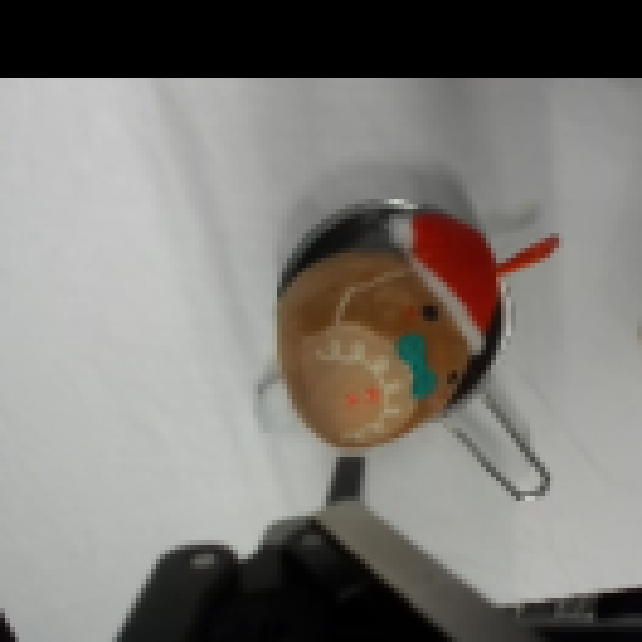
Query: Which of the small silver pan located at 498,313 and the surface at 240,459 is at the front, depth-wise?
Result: small silver pan located at 498,313
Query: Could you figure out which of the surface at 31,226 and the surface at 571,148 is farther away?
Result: surface at 31,226
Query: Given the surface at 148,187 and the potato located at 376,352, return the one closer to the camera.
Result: potato located at 376,352
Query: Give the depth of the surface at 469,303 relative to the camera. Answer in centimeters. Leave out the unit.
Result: 29.9
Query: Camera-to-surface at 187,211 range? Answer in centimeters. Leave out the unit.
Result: 38.5
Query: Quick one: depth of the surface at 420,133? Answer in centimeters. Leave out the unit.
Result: 35.1
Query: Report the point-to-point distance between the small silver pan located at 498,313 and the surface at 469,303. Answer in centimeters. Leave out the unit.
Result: 3.2
